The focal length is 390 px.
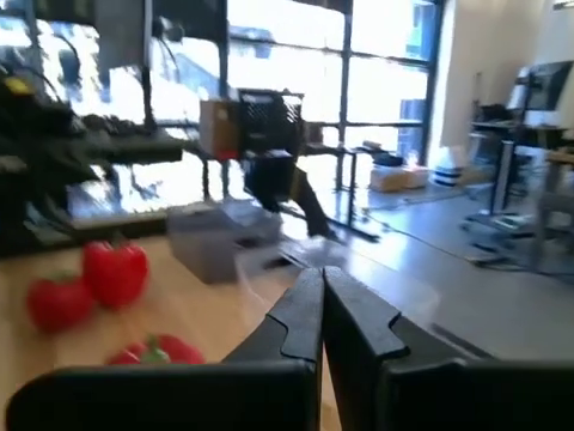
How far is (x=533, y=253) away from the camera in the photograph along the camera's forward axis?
3056 mm

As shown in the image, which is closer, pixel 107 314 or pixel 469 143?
pixel 107 314

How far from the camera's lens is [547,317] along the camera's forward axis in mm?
2209

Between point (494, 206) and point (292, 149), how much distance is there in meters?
2.522

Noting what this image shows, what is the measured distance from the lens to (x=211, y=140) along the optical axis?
8.595 ft

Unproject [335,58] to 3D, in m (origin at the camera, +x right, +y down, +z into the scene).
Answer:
(0.549, -1.778, 4.379)

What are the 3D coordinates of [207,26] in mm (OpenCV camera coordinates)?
(-710, -1682, 3461)

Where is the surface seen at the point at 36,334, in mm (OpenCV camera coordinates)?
(-279, 133, 429)

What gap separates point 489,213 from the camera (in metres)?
3.970

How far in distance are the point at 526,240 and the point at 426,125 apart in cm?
246.0

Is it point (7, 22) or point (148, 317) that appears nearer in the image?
point (148, 317)

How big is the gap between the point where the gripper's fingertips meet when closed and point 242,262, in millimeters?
362

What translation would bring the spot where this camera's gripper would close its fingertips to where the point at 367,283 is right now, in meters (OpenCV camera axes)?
(0.080, 0.058, 0.331)

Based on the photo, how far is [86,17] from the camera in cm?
279.7

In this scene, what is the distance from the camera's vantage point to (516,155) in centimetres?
386.1

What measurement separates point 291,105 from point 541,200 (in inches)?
78.69

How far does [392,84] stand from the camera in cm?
495.2

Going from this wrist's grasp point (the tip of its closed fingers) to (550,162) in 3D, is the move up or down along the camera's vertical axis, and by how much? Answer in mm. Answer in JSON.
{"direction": "up", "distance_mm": 417}

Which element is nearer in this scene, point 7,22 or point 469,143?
point 7,22

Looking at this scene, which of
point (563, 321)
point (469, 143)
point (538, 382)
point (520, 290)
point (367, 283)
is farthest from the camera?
point (469, 143)

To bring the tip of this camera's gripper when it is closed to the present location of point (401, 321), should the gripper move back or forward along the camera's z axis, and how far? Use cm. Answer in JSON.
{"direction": "back", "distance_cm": 3.7}

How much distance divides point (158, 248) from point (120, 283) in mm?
229

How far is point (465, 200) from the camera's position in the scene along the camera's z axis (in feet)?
16.174

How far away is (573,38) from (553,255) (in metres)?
2.503

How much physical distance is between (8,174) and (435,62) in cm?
553.3

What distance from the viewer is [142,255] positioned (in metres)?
0.496

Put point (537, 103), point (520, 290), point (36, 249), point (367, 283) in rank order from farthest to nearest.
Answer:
point (537, 103) → point (520, 290) → point (36, 249) → point (367, 283)
